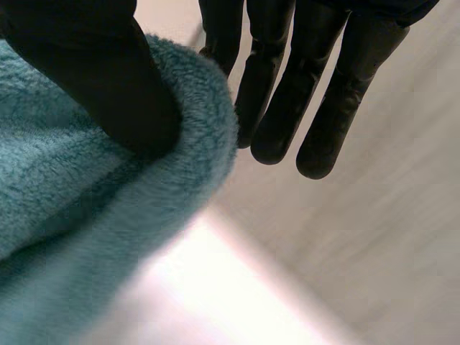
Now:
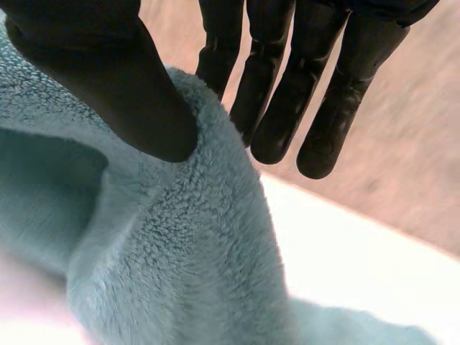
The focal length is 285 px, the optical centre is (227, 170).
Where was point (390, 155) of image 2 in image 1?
[421, 280]
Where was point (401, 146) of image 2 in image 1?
[436, 274]
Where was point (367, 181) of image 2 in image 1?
[388, 298]
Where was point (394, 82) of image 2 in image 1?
[444, 204]
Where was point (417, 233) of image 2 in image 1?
out of view
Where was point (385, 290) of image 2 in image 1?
out of view
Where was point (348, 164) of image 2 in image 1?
[370, 273]
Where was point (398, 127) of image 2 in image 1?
[437, 253]
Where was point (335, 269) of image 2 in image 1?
out of view
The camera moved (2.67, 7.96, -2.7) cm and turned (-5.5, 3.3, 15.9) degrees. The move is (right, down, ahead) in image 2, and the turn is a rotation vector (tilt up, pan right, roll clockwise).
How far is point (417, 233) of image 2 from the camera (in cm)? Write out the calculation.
In image 1: out of view, so can't triangulate
Depth by eye ≈ 56.1 cm
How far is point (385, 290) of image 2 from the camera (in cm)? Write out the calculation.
In image 1: out of view, so can't triangulate
Depth by eye ≈ 38.6 cm
